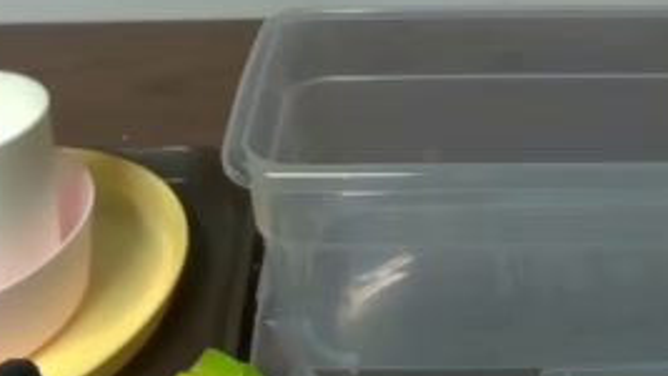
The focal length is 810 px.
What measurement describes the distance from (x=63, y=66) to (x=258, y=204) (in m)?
0.34

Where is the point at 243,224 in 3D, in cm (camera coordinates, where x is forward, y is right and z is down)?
(39.5, -4.1, 1.7)

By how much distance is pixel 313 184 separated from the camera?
0.850 feet

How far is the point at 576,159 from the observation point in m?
0.38

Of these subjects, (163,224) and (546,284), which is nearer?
(546,284)

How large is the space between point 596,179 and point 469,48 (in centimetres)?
11.6

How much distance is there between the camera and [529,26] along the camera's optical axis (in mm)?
344

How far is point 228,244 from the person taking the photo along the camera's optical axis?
386 millimetres

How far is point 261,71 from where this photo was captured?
1.005ft

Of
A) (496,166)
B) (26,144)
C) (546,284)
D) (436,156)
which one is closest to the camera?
(496,166)

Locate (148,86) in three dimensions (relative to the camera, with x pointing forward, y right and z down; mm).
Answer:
(533, -116, -66)

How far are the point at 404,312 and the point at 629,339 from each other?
8.8cm

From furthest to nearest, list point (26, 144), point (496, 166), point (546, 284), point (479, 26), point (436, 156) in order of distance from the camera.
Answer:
point (436, 156) → point (479, 26) → point (26, 144) → point (546, 284) → point (496, 166)

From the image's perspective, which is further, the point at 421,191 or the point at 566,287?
the point at 566,287

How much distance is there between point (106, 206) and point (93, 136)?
96mm

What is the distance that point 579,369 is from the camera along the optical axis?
0.996 feet

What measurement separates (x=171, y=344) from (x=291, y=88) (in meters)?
0.11

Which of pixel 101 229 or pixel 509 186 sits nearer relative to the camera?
pixel 509 186

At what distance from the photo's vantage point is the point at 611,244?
0.893 feet

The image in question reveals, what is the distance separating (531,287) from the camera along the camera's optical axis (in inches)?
11.40

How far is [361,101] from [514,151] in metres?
0.08

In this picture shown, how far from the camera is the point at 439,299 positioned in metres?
0.29

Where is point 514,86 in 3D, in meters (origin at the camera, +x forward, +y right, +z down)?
(0.358, 0.082, -0.046)
